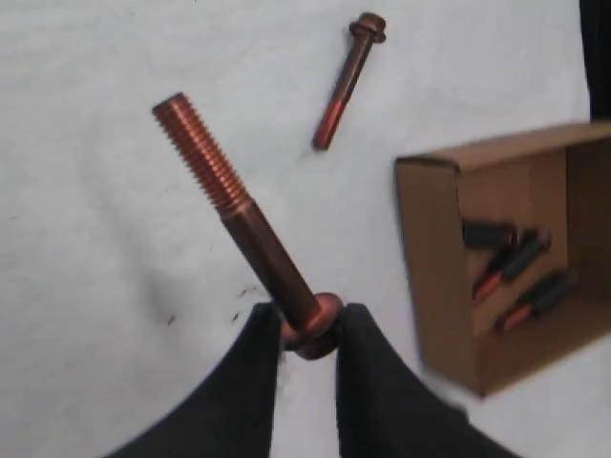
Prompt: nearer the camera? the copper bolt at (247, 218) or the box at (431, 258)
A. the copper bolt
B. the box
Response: A.

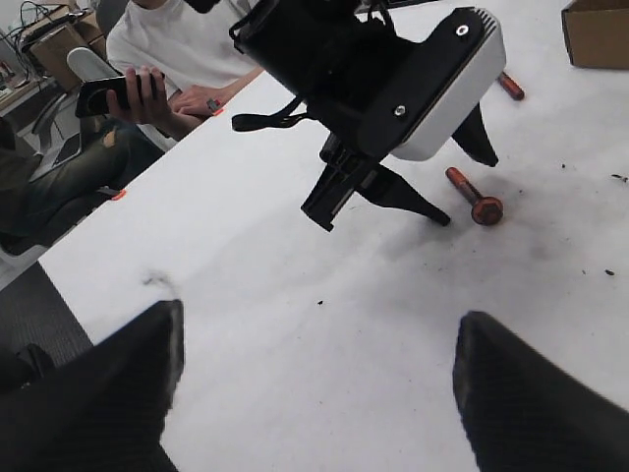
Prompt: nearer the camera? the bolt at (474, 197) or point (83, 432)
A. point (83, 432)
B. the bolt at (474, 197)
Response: A.

